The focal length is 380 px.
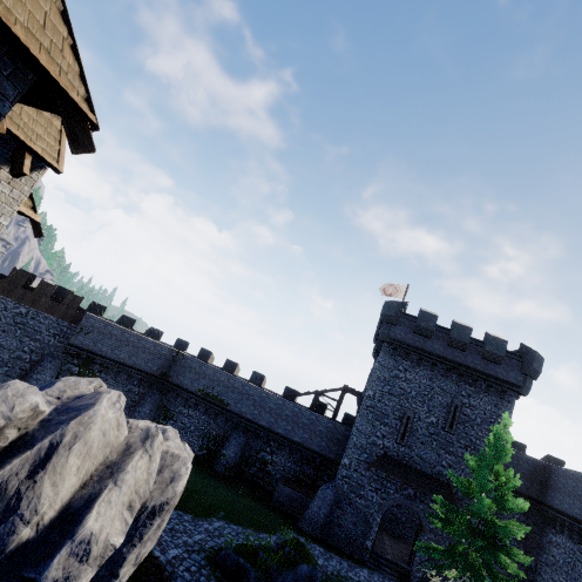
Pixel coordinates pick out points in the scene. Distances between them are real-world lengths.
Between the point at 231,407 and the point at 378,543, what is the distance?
14728 mm

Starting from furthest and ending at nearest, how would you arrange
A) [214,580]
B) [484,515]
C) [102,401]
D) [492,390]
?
1. [492,390]
2. [484,515]
3. [214,580]
4. [102,401]

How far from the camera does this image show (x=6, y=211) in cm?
804

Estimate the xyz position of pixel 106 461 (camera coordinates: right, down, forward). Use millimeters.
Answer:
(-2899, 2681, 6316)

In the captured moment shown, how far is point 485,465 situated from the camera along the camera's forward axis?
18114 mm

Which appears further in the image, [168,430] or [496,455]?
[496,455]

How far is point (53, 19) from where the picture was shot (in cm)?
477

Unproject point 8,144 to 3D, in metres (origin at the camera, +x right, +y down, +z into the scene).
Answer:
(-5.55, -2.92, 7.57)

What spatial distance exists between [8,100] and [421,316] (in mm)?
27375

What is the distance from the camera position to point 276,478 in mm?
30827

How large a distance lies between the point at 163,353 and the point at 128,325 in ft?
17.5

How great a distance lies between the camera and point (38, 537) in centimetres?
524

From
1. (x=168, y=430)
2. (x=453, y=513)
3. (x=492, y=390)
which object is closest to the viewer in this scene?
(x=168, y=430)

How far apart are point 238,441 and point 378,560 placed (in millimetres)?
12729

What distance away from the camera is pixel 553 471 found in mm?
25944

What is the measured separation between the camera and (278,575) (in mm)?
15800

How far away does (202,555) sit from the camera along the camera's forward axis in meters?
16.3

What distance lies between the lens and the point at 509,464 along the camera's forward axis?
90.0 feet

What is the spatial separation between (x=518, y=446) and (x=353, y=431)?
15.2 metres

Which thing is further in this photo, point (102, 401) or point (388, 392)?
point (388, 392)

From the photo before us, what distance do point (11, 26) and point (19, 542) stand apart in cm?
605

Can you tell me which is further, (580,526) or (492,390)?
(492,390)

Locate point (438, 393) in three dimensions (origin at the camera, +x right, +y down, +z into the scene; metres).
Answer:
(10.83, 7.39, 27.32)
